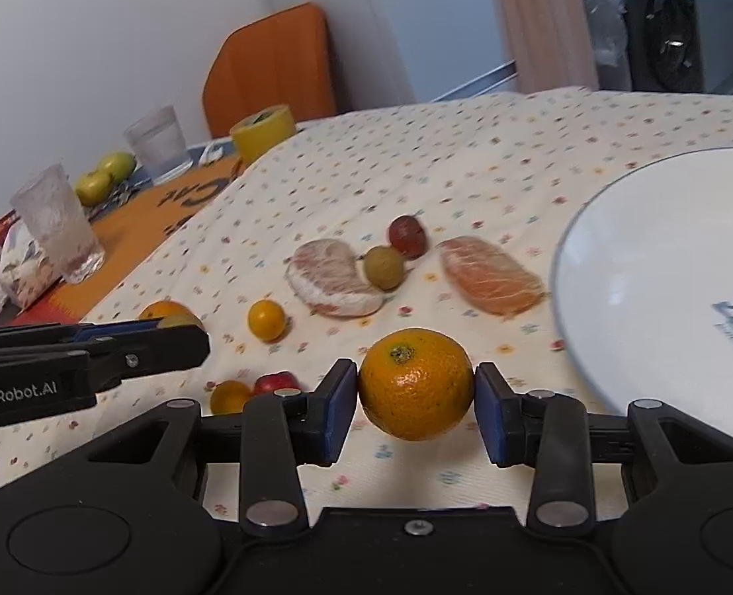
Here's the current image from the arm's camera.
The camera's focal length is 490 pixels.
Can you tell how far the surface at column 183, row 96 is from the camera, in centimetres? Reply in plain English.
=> The depth is 124.4cm.
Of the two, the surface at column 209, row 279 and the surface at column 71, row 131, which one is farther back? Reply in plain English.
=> The surface at column 71, row 131 lies farther out.
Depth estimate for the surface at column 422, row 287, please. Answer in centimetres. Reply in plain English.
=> 28.4cm.
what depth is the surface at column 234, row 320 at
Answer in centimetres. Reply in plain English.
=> It's about 32.4cm away.
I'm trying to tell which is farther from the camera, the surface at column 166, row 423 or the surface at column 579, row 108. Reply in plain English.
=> The more distant is the surface at column 579, row 108.
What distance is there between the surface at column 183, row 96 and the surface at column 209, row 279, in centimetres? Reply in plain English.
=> Approximately 109.3cm.
